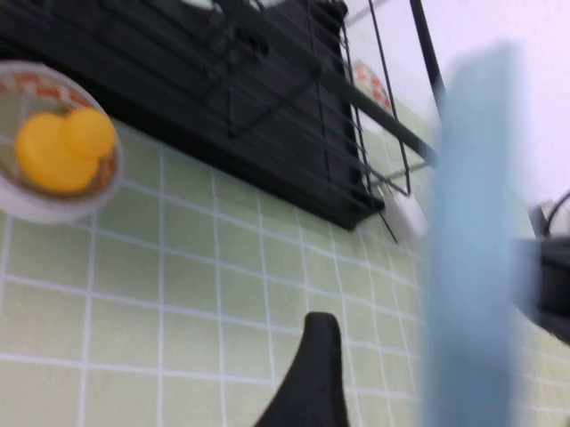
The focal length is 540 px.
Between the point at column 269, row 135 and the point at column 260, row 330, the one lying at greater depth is the point at column 269, row 135.
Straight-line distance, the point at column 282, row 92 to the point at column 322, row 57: 112 millimeters.
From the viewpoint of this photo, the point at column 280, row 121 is 492 millimeters away.
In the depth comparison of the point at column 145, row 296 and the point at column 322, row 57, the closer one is the point at column 145, row 296.
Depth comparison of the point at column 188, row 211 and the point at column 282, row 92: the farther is the point at column 282, row 92.
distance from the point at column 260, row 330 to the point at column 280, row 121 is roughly 200 millimeters
